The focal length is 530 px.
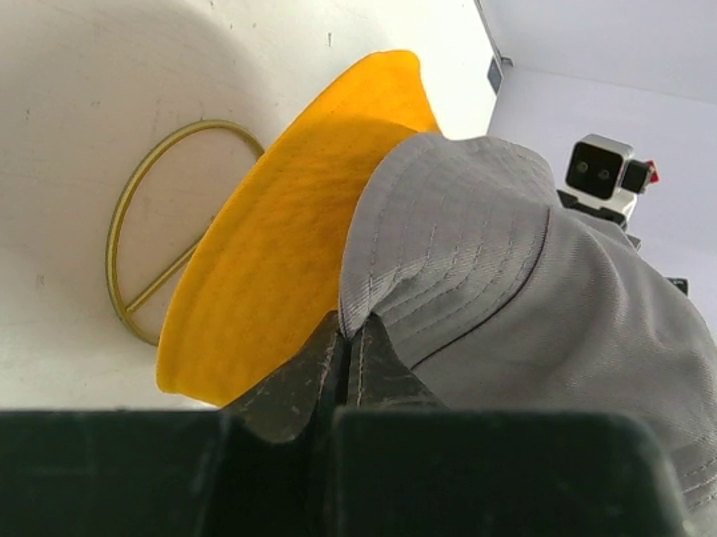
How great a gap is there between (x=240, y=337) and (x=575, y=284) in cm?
11.8

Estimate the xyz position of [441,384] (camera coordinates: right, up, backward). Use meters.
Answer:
(0.027, -0.037, -0.169)

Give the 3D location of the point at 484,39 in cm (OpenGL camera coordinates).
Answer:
(18.1, 32.9, -74.1)

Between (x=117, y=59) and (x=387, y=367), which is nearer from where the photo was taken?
(x=387, y=367)

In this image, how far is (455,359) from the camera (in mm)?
170

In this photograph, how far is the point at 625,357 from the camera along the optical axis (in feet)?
0.534

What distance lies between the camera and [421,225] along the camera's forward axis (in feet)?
0.503

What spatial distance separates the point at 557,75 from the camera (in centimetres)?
93.7

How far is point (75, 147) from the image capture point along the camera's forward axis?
0.775 ft

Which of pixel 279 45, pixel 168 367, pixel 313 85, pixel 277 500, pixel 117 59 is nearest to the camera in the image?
pixel 277 500

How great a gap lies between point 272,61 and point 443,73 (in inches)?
13.70

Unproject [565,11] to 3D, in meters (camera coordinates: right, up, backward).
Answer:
(0.285, 0.354, -0.704)

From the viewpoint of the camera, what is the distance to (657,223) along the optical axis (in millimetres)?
877

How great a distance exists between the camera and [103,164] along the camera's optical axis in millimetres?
252

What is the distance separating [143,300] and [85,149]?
0.093 metres

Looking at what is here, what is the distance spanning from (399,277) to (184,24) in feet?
0.675

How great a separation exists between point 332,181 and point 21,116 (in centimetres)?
13.2

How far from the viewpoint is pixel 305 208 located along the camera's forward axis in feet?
0.613

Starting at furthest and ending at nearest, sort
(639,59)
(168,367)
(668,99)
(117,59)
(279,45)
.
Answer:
1. (668,99)
2. (639,59)
3. (279,45)
4. (117,59)
5. (168,367)

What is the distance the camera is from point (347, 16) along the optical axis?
0.403 metres

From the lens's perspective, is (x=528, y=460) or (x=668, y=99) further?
(x=668, y=99)

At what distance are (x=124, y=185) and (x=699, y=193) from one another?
0.908m

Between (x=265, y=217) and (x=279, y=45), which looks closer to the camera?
(x=265, y=217)
